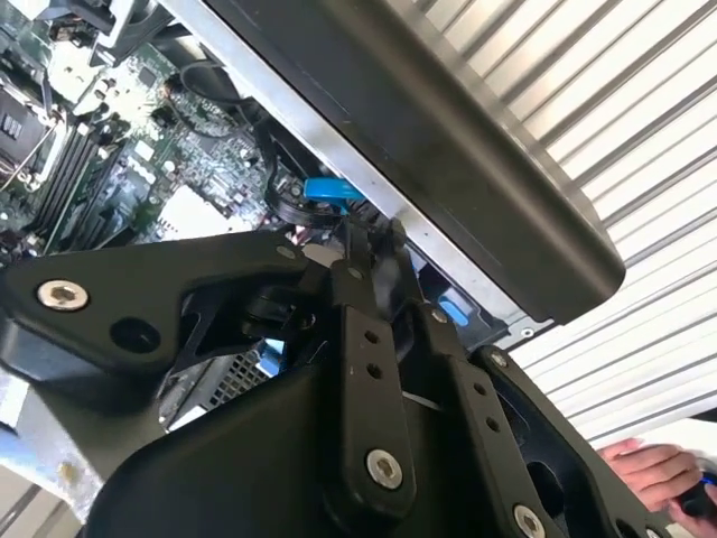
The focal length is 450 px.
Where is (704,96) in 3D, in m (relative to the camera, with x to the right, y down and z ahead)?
(0.208, -0.102, 0.263)

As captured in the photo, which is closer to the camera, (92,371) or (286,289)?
(92,371)

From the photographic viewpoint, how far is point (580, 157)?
29.8 centimetres

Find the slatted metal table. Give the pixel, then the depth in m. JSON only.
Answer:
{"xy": [627, 124], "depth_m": 0.280}

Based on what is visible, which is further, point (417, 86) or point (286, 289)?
point (417, 86)

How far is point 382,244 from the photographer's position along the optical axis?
6.47 inches

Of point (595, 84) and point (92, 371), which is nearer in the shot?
point (92, 371)

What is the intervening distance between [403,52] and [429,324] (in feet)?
0.290

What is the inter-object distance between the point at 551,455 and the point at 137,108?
35.2 cm

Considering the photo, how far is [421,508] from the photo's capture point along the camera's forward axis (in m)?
0.070

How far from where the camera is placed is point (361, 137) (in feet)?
0.509

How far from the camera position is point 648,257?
32.5cm

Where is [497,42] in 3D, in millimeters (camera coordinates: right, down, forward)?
(86, -137, 268)

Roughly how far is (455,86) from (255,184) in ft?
0.740

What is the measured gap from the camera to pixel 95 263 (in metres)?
0.079

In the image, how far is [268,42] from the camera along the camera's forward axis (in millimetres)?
144

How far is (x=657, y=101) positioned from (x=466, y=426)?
28.2 cm

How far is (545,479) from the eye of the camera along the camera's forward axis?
0.097 meters
